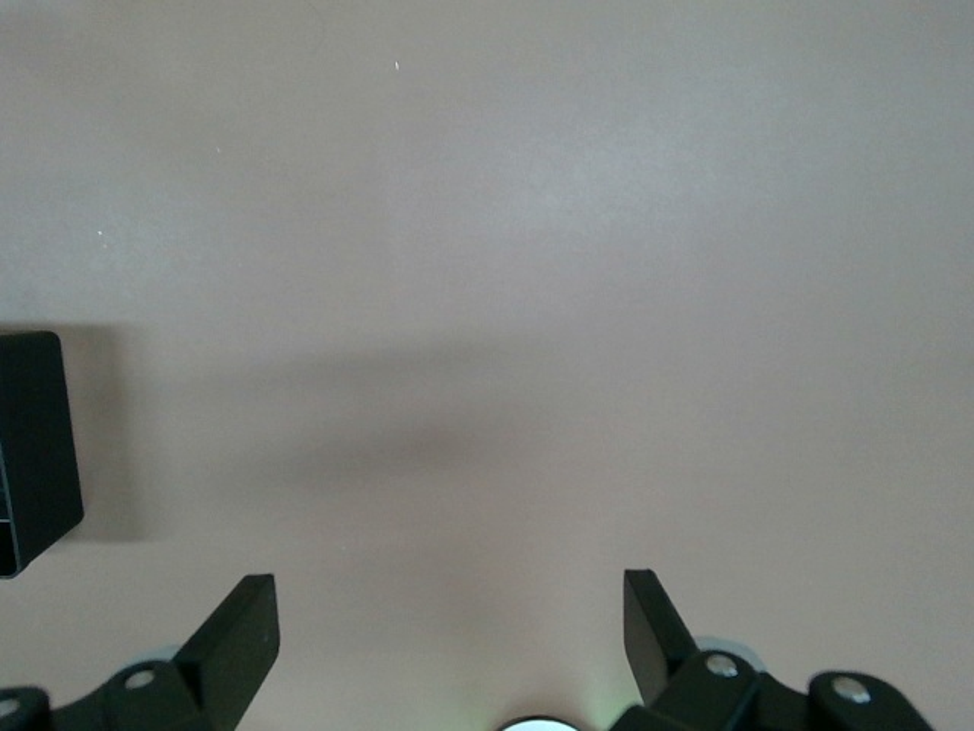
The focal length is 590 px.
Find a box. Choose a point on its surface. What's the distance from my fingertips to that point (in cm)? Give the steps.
Where the fingertips would meet: at (452, 582), depth ≈ 16.4 cm
Box: at (29, 450), depth ≈ 57.2 cm
Forward = object depth - fingertip depth = 57.2 - 16.4 = 40.8 cm
Right of the fingertips ≈ -44.2 cm
Down from the fingertips ≈ 2.1 cm
Distance = sqrt(forward^2 + right^2 + down^2) = sqrt(40.8^2 + (-44.2)^2 + 2.1^2) = 60.2 cm
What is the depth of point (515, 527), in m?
0.654
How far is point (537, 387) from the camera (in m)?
0.622
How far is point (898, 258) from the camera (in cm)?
58.0
